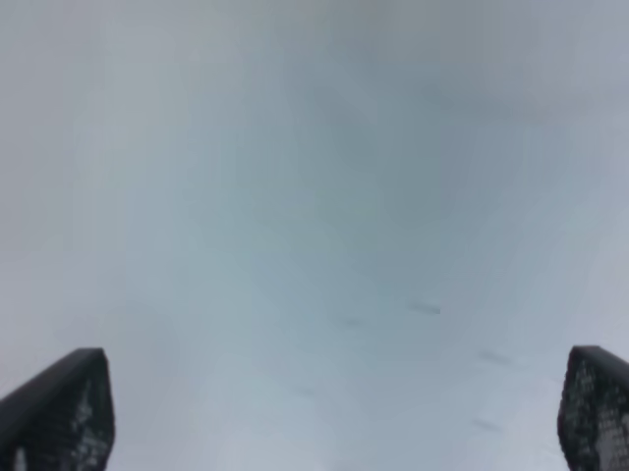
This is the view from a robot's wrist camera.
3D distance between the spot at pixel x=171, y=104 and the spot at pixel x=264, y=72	0.04 m
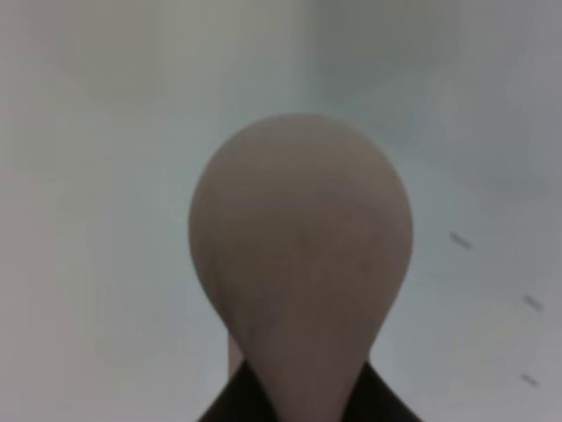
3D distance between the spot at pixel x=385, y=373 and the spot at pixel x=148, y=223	0.13 m
